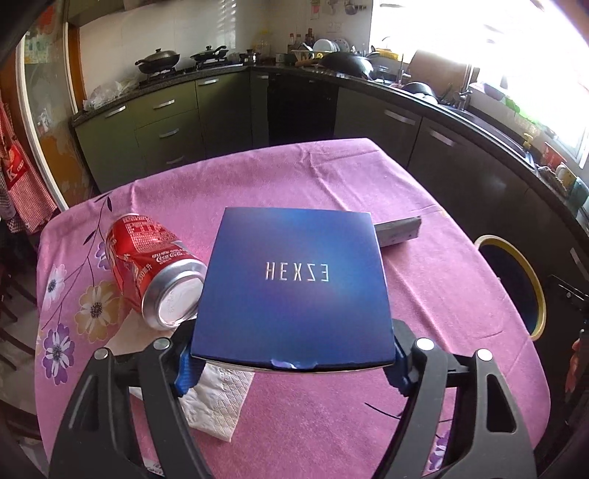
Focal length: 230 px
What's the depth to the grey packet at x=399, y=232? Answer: 21.4 cm
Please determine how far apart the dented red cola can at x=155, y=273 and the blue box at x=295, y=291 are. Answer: 9.8 cm
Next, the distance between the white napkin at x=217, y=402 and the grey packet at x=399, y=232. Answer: 22.3 cm
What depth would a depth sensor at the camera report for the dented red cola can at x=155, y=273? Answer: 12.7 cm
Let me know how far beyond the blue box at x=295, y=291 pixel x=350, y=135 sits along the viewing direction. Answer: 78.2 cm
